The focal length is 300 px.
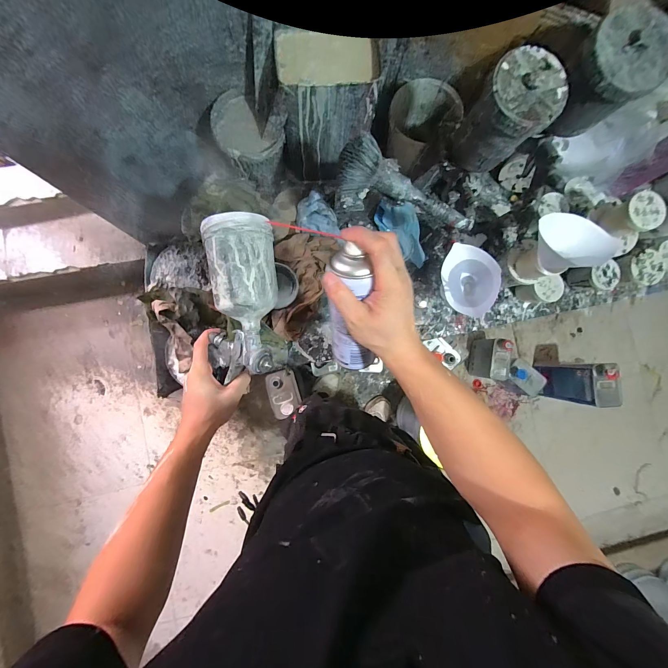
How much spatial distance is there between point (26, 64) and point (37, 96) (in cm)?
6.0

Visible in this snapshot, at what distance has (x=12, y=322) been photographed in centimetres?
126.3

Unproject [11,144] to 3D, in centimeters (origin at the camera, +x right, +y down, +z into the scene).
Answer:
(-62.2, -36.5, 57.2)

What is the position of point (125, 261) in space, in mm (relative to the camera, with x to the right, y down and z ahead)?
(-830, -288, 1179)

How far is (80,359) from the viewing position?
129.3 centimetres

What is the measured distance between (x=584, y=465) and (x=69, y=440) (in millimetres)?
2233

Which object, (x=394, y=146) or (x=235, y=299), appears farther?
(x=394, y=146)

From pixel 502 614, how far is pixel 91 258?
1.500 meters

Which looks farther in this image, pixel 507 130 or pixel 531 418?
pixel 531 418

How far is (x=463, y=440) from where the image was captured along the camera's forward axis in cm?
32.2

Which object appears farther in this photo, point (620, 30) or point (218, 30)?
point (218, 30)

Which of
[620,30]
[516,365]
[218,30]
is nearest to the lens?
[620,30]

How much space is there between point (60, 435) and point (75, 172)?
1.170 meters

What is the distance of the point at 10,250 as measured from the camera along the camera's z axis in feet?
3.698

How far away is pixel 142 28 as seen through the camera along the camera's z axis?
0.431 meters

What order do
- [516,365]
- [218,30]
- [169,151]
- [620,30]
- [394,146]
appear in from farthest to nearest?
[516,365]
[169,151]
[394,146]
[218,30]
[620,30]

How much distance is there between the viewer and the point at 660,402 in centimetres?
124.6

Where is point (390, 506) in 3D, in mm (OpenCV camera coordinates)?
(58, 177, 304)

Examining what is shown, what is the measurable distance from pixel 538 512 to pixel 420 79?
70.7cm

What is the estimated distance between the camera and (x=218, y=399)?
41.1cm

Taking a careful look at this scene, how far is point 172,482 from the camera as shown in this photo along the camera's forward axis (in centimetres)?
37.4

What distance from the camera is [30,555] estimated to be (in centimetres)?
122.6

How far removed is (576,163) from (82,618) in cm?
106.9
